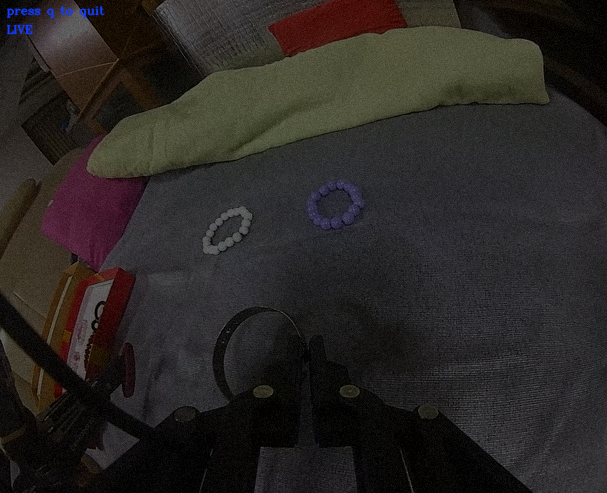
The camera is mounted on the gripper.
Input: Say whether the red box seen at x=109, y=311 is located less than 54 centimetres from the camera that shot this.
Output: yes
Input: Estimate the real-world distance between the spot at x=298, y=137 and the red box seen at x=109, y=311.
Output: About 35.0 centimetres.
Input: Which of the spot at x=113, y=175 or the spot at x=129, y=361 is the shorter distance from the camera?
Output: The spot at x=129, y=361 is the nearer one.
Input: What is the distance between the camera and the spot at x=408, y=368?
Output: Depth: 11.6 centimetres.
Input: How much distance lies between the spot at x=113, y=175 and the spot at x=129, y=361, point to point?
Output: Roughly 45.5 centimetres.
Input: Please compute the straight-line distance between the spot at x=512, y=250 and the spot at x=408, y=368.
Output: 10.8 centimetres
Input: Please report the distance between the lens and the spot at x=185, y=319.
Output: Estimated at 21.4 centimetres.
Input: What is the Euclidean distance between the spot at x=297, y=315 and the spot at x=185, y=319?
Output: About 12.0 centimetres, straight-line.
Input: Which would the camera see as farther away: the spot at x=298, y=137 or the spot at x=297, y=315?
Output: That would be the spot at x=298, y=137.
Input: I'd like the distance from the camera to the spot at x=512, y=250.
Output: Approximately 12.8 centimetres.
